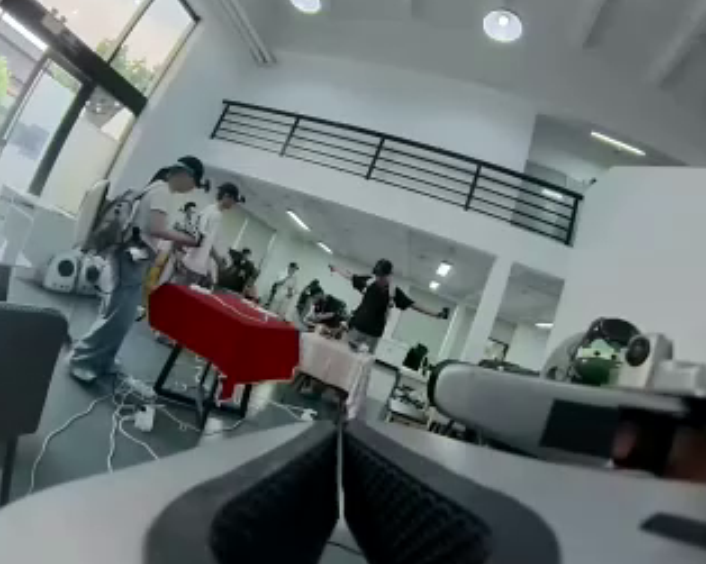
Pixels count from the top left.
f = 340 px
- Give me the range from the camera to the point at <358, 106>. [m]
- around 5.11m
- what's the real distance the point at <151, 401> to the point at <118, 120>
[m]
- around 4.39m
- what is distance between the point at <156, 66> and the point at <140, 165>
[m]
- around 1.63m
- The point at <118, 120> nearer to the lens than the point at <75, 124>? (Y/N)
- N
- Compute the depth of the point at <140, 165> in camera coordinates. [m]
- around 4.41m
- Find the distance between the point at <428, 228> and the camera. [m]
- around 4.69m
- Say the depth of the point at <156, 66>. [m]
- around 4.21m
